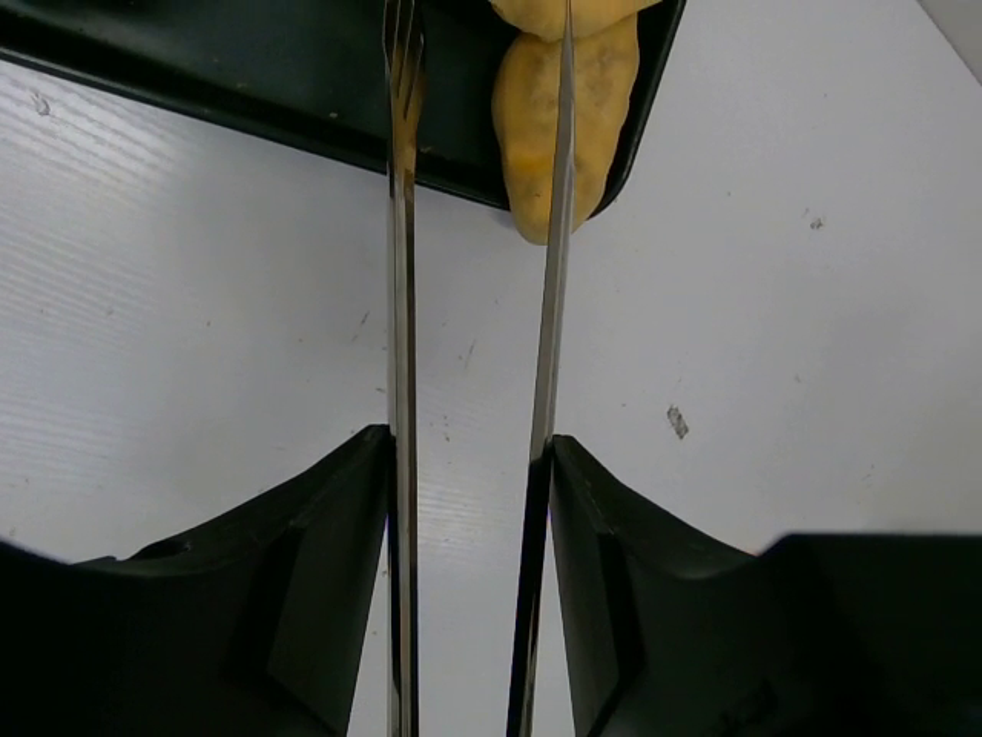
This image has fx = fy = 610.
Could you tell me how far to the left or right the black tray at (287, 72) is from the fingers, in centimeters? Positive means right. -8.2
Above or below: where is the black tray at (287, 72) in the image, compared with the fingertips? above
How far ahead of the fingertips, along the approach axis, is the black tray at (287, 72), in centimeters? 17.8
